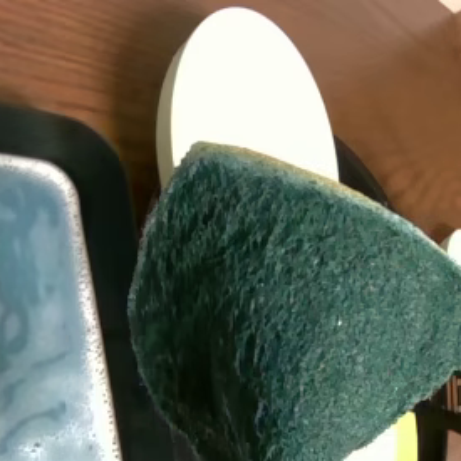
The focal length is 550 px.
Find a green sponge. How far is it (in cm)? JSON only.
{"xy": [310, 317], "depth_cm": 8.7}
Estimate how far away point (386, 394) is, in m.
0.09
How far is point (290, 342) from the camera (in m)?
0.09
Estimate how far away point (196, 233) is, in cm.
8.9
